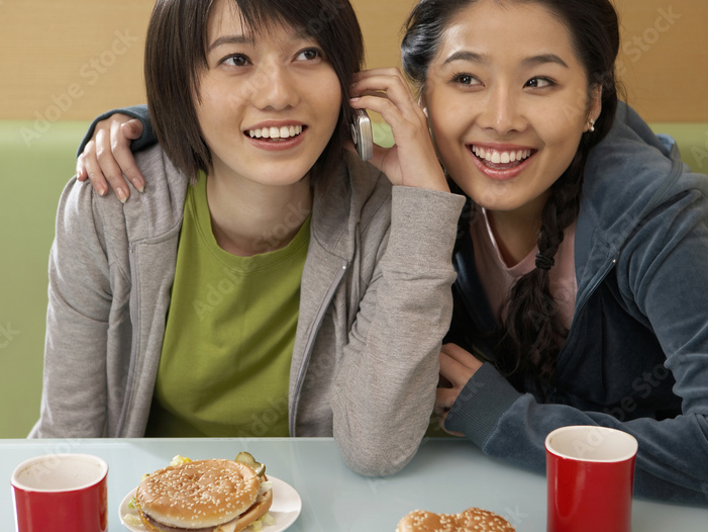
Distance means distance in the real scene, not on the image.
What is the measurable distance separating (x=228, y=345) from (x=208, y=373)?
5cm

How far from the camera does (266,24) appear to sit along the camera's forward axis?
1.10 metres

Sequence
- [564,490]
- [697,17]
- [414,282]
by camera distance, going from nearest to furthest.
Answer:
[564,490] < [414,282] < [697,17]

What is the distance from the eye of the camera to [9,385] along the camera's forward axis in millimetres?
1668

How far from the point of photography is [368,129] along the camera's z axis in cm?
117

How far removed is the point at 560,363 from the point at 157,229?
0.58 metres

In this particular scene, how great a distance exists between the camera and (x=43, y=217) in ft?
5.26

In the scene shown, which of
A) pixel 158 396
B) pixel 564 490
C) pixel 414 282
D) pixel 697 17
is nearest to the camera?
pixel 564 490

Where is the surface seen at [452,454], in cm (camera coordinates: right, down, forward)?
(11, 22, 104)

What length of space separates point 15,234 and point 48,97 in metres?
0.27

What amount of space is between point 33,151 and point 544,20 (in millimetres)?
904

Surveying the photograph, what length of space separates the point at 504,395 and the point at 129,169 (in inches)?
22.9

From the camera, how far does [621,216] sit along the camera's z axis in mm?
1139

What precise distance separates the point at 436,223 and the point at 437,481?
30 cm

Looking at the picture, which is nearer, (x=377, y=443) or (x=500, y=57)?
(x=377, y=443)

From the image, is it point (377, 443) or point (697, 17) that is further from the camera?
point (697, 17)

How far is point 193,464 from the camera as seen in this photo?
0.91 meters

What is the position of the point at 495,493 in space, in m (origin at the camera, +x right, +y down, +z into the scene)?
(0.15, 0.24, 0.96)

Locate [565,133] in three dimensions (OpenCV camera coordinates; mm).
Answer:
(278, -175, 1200)

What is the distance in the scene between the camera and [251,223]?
4.15 ft

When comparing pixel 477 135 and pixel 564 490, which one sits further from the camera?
pixel 477 135

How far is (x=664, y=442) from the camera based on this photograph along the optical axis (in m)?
0.97

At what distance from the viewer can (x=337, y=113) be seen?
1173mm
